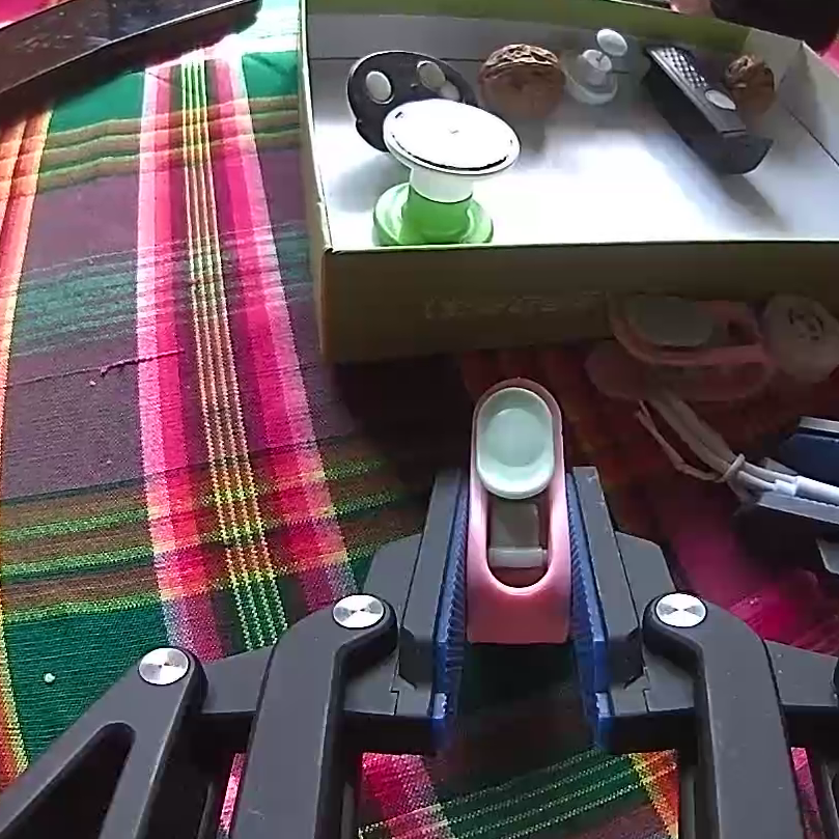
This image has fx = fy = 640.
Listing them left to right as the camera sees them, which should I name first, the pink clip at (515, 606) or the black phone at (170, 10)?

the black phone

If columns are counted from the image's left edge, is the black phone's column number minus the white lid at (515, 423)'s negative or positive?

negative

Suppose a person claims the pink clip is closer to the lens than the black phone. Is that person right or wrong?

right

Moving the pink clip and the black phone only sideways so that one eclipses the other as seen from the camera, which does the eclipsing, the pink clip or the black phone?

the pink clip

